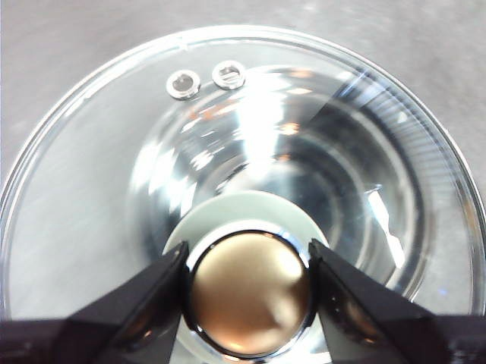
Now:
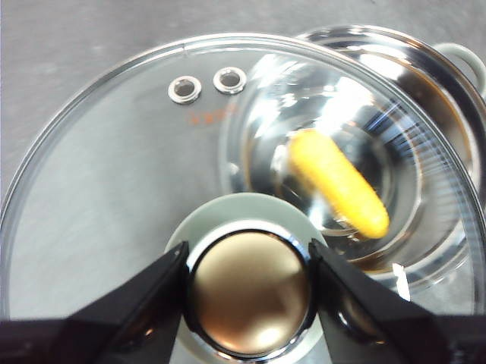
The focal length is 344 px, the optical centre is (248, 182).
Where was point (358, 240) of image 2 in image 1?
hidden
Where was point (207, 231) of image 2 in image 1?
moved
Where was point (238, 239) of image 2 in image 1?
moved
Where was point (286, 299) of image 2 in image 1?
moved
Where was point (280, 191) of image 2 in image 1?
hidden
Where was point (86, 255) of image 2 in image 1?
hidden
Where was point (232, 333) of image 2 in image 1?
moved
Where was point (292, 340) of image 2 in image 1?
moved
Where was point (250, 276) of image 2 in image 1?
moved
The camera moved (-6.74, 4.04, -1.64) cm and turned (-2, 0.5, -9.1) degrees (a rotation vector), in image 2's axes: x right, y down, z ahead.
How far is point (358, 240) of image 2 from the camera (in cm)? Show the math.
In image 1: hidden, so can't triangulate
Depth ≈ 33.3 cm
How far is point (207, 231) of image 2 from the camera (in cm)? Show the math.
In image 1: it moved, so can't triangulate
Depth ≈ 12.3 cm
